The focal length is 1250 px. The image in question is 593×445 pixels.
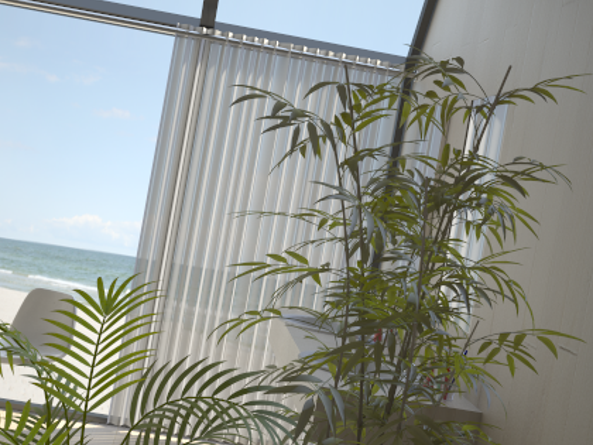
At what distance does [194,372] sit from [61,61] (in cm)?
1080

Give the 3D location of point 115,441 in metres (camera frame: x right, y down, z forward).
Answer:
(-0.89, 1.07, 6.17)

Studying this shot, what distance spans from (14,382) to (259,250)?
35.9ft

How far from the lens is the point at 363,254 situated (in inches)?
110

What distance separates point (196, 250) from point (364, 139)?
104 cm

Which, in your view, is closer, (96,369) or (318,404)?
(318,404)

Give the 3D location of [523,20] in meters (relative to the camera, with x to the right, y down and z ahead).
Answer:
(0.79, -0.71, 4.35)

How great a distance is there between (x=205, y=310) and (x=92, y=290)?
10.5 meters

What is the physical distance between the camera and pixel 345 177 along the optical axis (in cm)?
643

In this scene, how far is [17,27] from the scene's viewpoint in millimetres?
16372

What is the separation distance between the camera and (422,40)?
6.40 meters

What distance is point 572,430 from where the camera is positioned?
10.2 feet

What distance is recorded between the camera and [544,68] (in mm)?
3958

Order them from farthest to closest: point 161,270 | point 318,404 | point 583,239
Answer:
point 161,270, point 318,404, point 583,239

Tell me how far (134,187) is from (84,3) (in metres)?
10.3

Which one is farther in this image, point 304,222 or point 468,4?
point 304,222

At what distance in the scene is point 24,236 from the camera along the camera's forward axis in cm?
1655

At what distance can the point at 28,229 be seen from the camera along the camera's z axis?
1655cm

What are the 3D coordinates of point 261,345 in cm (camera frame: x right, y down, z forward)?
(-18, 63, 644)

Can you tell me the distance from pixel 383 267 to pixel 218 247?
861 millimetres

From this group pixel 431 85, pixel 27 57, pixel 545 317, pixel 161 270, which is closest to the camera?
pixel 545 317

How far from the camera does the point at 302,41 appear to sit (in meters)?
6.53

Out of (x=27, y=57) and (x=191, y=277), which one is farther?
(x=27, y=57)
